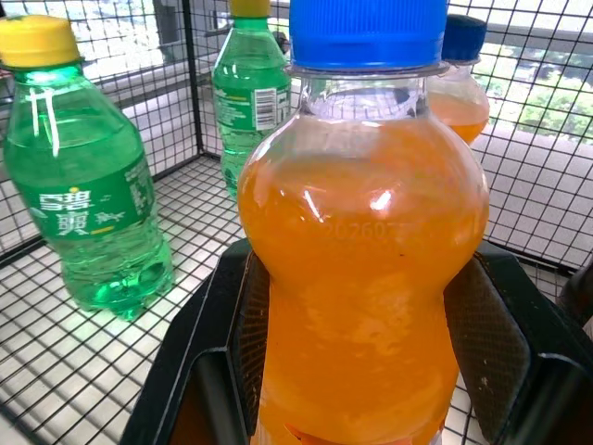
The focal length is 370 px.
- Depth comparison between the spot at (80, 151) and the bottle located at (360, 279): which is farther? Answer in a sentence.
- Of the spot at (80, 151) and the bottle located at (360, 279), the one with the larger depth is the spot at (80, 151).
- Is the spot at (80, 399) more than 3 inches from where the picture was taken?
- yes
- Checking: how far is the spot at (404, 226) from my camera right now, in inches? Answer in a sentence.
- Seen from the camera, the spot at (404, 226) lies at a depth of 2.6 inches.
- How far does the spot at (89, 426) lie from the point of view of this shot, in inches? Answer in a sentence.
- From the lens, the spot at (89, 426) is about 7.0 inches away.
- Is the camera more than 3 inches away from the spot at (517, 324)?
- no
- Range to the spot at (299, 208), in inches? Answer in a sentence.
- From where the picture was taken, the spot at (299, 208) is about 2.8 inches away.
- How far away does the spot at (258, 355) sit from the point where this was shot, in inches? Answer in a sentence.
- From the lens, the spot at (258, 355) is about 2.9 inches away.
